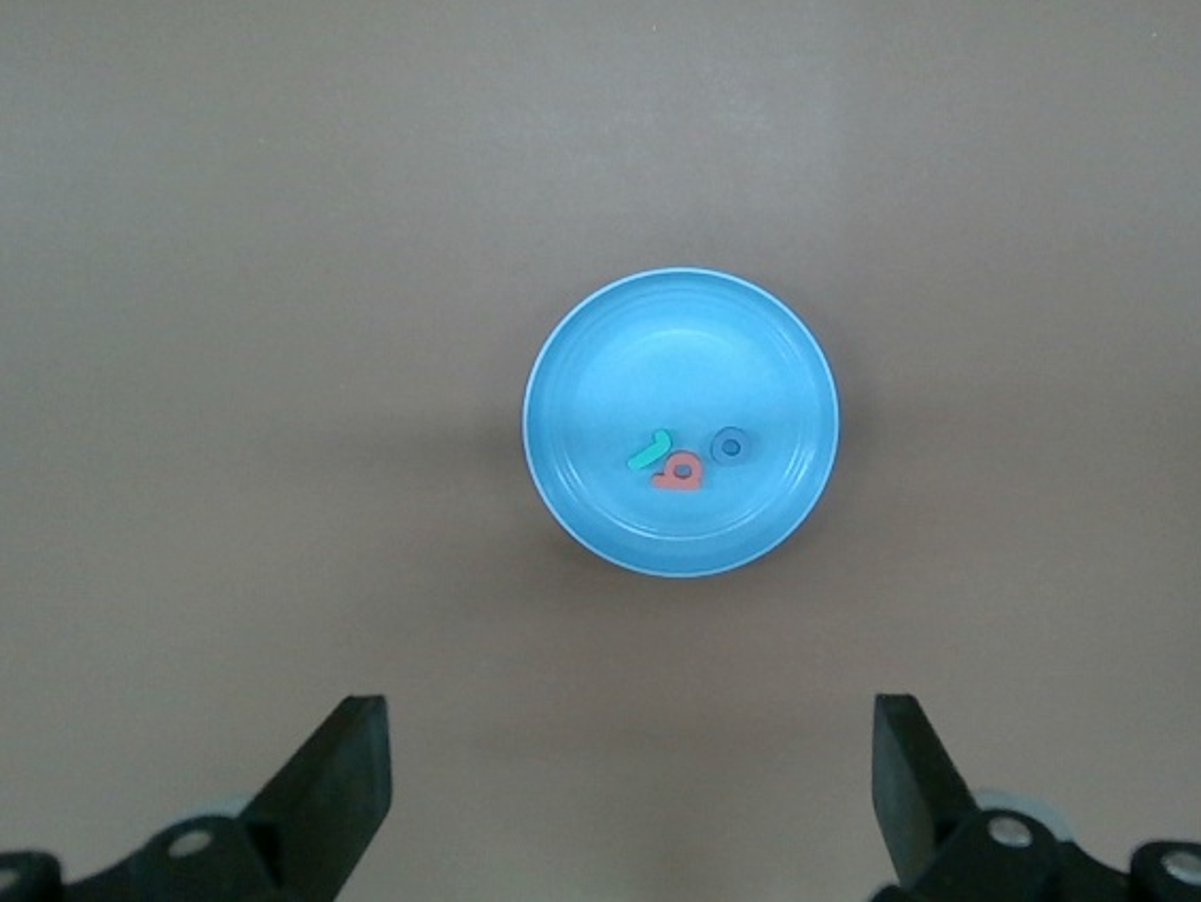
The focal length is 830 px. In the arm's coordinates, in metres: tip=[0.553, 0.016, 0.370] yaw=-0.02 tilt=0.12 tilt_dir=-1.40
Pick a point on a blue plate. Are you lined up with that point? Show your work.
Blue plate: at (682, 408)
Going straight down, the gripper lands at: (656, 383)
Error right in the image ≈ 0.015 m
Error up in the image ≈ -0.017 m
Image right, in the arm's axes = (cos(yaw), sin(yaw)) = (cos(-0.02), sin(-0.02)) = (1.000, -0.020)
Image up, in the arm's axes = (-sin(yaw), cos(yaw)) = (0.020, 1.000)
Move = error right × image right + error up × image up = 0.015 × (1.000, -0.020) + (-0.017) × (0.020, 1.000) = (0.015, -0.017) m
Goal = tip + move = (0.553, 0.016) + (0.015, -0.017) = (0.568, -0.001) m
Distance to move = √(0.015² + (-0.017)²) = 0.023 m
Lined up (within 0.02 m)? 0.023 ≥ 0.02, so no
